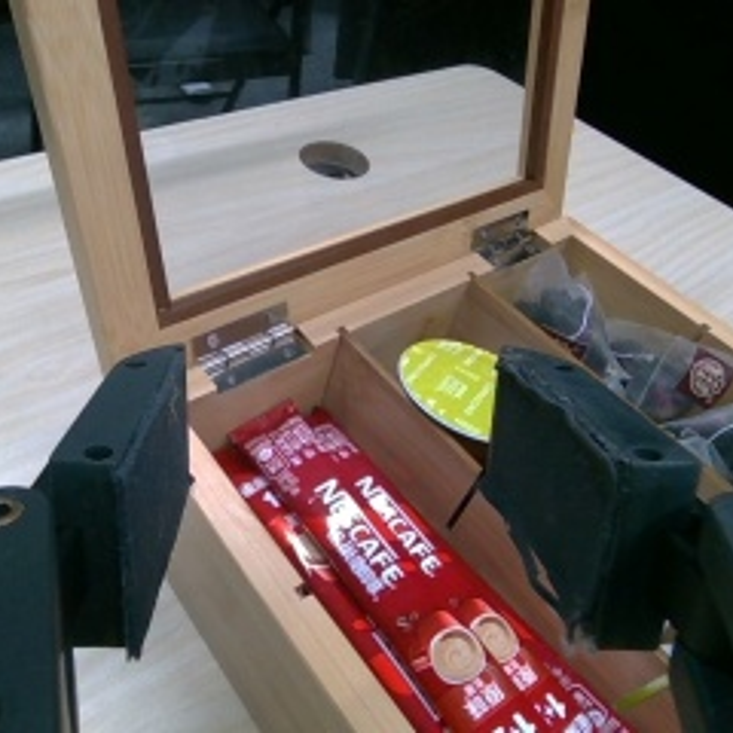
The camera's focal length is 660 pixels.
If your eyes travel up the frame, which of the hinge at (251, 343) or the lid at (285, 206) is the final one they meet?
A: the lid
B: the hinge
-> A
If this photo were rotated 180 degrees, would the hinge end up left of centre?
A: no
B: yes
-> A
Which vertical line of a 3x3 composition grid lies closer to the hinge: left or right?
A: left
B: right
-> A
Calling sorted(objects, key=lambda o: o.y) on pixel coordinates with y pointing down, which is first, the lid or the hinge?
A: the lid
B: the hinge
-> A
